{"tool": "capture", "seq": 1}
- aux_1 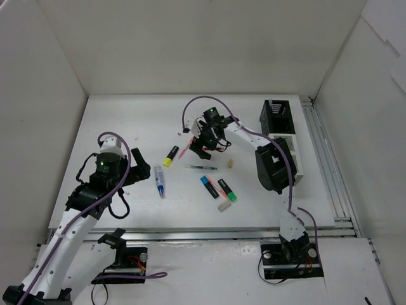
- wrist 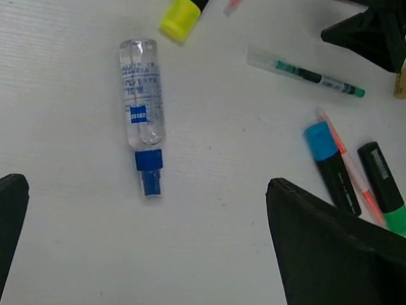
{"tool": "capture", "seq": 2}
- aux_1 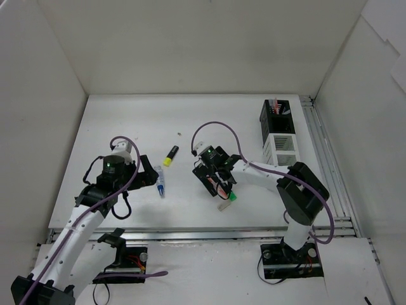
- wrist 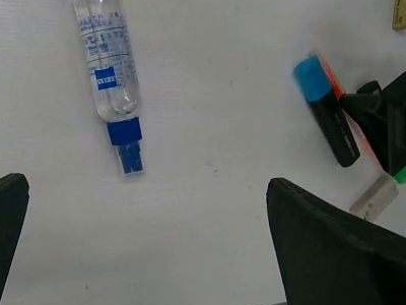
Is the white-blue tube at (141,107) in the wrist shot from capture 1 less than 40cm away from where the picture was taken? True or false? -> True.
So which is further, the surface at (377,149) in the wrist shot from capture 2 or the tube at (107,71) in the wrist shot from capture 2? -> The surface at (377,149) in the wrist shot from capture 2.
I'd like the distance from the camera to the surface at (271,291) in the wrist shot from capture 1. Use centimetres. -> 39.1cm.
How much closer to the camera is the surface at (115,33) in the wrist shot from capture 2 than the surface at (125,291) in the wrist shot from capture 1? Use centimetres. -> 8.2cm.
